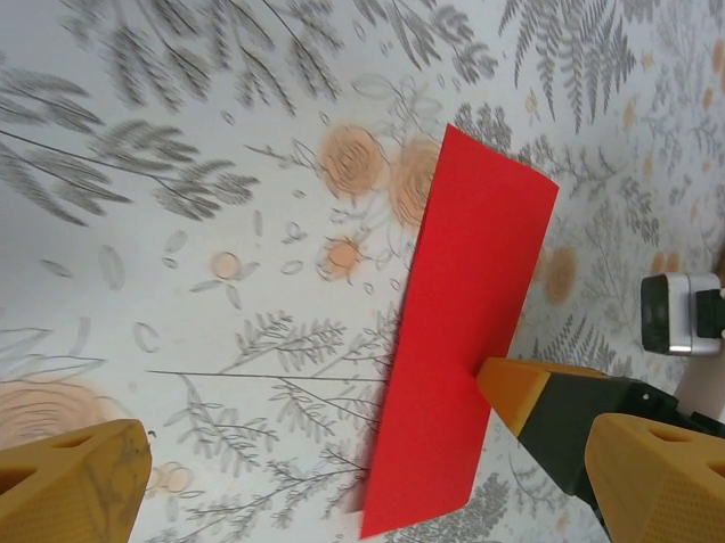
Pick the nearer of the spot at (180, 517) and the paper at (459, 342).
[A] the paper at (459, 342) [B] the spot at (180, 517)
[B]
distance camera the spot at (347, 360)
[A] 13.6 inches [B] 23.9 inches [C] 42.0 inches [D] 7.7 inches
[D]
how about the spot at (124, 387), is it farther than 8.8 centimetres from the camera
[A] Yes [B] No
[A]
